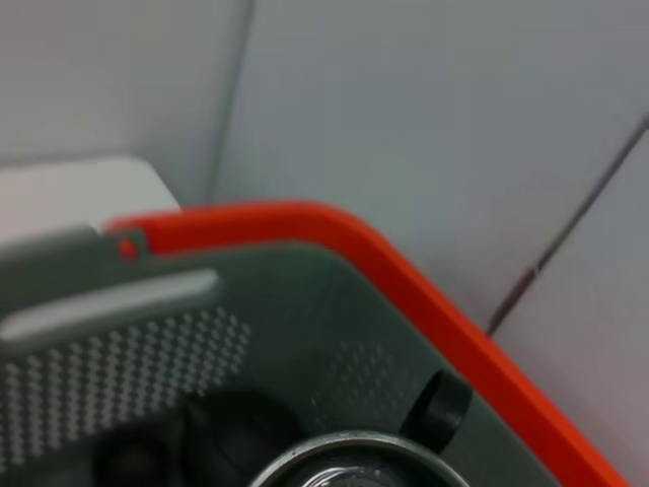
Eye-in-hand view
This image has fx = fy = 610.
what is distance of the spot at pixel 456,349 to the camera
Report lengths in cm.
Depth: 31.0 cm.

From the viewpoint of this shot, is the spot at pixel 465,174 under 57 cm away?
Yes

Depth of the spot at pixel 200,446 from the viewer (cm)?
It's 38.0 cm away.

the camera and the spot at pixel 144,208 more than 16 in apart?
Yes

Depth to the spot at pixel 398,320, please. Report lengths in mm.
Somewhere near 335 mm.

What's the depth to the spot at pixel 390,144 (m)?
0.431 m.

